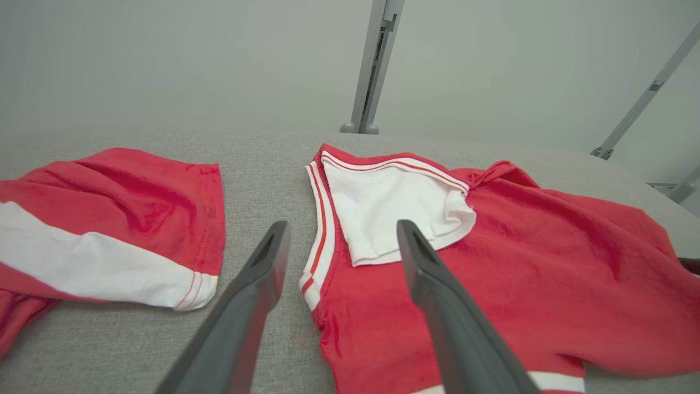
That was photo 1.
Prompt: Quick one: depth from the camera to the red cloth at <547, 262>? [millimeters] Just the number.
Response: 218

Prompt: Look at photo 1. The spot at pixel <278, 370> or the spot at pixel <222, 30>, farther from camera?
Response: spot at pixel <222, 30>

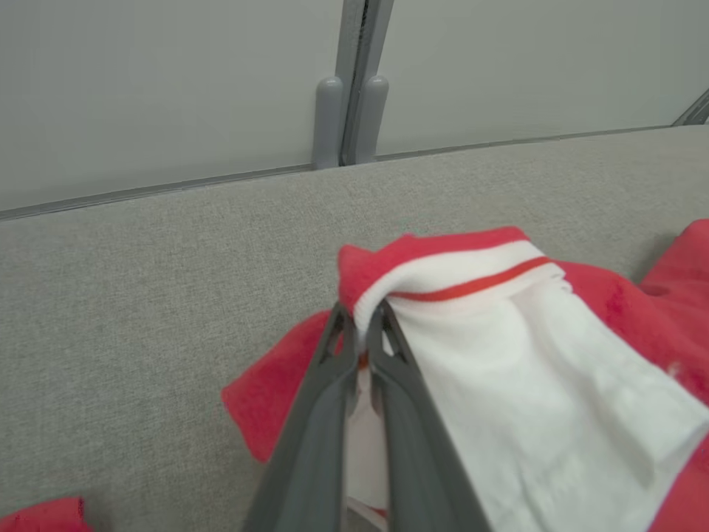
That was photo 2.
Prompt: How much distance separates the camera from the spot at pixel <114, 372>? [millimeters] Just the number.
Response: 173

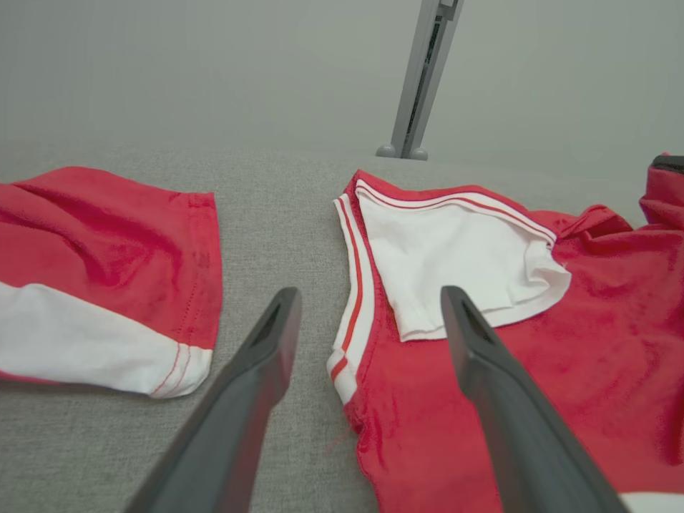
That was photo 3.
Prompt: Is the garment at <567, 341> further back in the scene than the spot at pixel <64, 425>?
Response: yes

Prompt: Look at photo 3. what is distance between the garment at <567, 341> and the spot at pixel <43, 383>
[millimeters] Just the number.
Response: 255

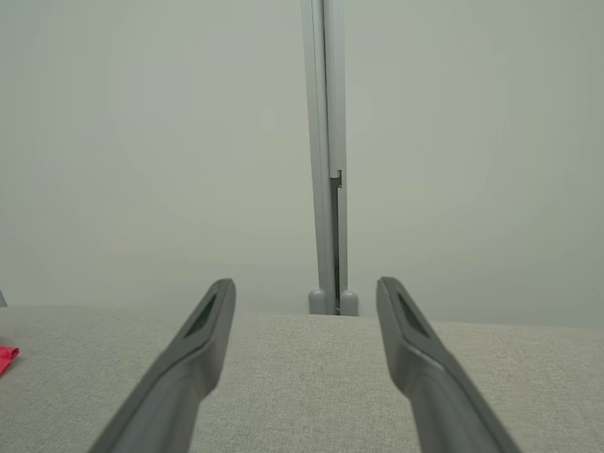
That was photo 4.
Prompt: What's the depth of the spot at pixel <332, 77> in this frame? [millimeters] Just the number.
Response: 648

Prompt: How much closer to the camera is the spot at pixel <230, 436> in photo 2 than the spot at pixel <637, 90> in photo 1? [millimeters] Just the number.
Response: 684

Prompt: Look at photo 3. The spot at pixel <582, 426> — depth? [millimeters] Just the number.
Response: 156

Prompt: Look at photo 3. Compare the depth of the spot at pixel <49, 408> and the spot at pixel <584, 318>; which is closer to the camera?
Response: spot at pixel <49, 408>

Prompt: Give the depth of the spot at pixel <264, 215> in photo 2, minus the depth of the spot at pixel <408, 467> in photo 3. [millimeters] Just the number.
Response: 110

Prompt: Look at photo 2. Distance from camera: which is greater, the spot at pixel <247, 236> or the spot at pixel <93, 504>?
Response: spot at pixel <247, 236>

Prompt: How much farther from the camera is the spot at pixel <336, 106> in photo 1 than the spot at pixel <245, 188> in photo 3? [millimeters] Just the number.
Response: 399

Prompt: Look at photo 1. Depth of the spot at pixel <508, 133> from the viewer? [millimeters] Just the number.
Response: 868

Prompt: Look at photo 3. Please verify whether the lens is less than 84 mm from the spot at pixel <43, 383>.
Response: no

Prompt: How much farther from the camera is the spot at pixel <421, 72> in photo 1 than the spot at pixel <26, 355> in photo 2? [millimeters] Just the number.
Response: 509

